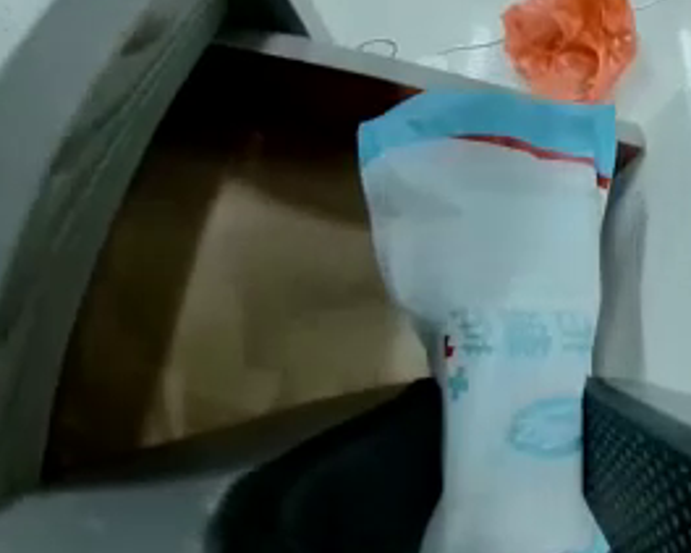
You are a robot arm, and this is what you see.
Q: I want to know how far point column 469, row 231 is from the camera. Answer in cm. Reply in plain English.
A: The z-distance from the camera to point column 469, row 231 is 10.7 centimeters.
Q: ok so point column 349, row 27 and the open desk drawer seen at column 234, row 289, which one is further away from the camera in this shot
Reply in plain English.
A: Seen from the camera, of point column 349, row 27 and the open desk drawer seen at column 234, row 289 the further one is point column 349, row 27.
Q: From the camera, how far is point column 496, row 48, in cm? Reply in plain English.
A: Seen from the camera, point column 496, row 48 lies at a depth of 88.4 centimeters.
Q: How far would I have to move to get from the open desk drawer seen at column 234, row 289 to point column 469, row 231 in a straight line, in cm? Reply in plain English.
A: The straight-line distance between the open desk drawer seen at column 234, row 289 and point column 469, row 231 is 10.8 centimeters.
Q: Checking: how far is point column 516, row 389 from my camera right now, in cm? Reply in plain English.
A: The scene depth at point column 516, row 389 is 10.1 centimeters.
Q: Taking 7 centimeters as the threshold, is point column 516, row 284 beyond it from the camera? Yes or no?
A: Yes
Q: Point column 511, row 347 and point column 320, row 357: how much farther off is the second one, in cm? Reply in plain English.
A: With point column 511, row 347 set to zero depth, point column 320, row 357 sits at 6.4 centimeters.
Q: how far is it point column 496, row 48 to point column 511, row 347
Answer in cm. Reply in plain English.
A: Straight-line distance, point column 496, row 48 to point column 511, row 347: 105.4 centimeters.
